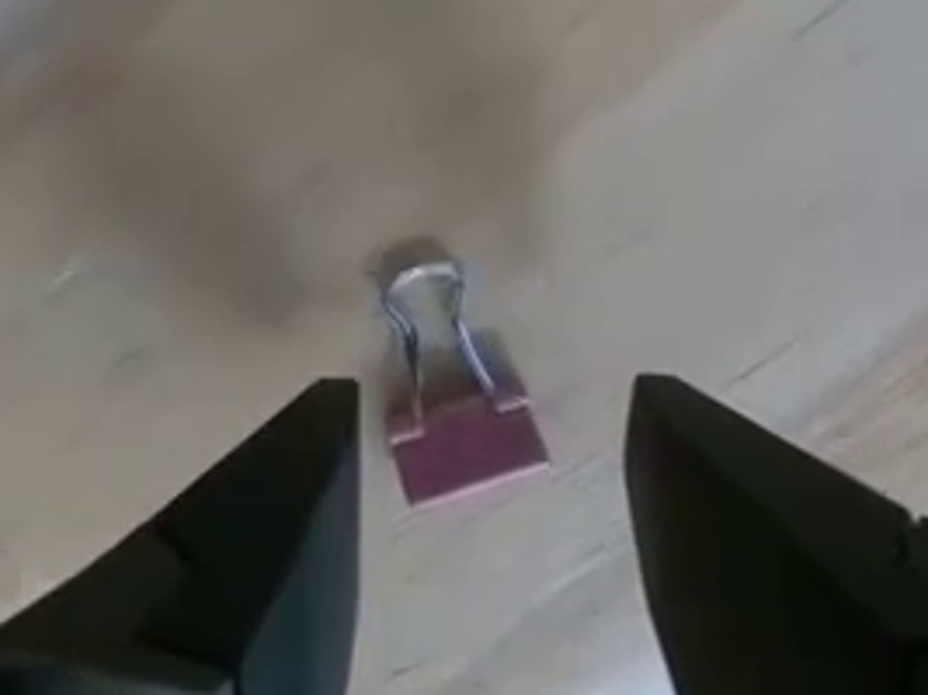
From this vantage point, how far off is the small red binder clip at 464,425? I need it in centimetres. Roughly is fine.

12

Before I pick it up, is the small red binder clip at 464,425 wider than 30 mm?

No.

